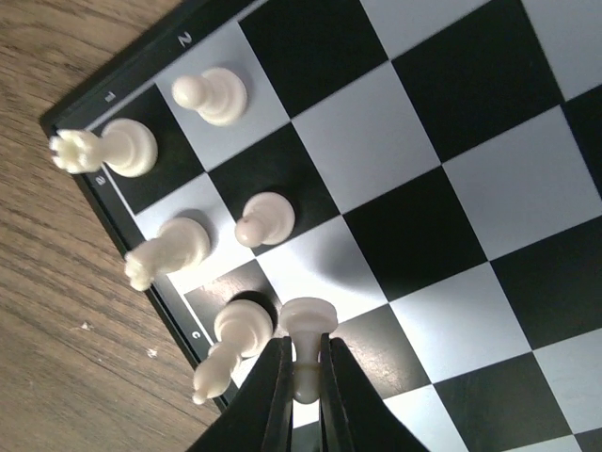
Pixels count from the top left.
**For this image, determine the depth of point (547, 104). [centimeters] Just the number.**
9.3

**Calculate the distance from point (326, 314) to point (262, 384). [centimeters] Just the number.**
3.3

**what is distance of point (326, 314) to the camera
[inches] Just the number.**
3.8

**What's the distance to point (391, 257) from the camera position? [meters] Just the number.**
0.111

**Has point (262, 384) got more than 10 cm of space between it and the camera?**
No.

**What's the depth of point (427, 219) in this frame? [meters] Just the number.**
0.106

